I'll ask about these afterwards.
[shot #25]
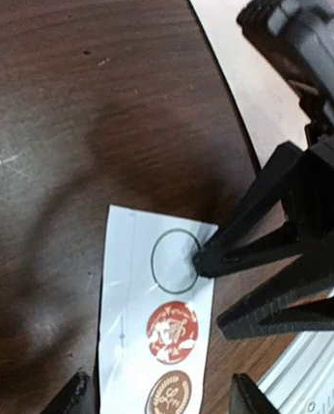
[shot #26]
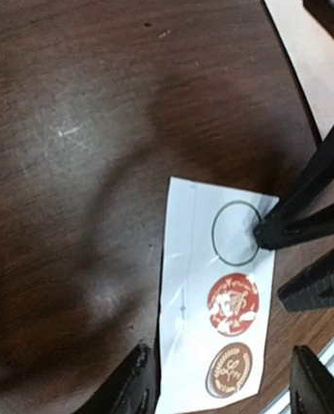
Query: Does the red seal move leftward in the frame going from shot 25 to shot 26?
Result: No
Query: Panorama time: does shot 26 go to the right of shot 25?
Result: No
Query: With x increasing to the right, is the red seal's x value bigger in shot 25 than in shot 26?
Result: No
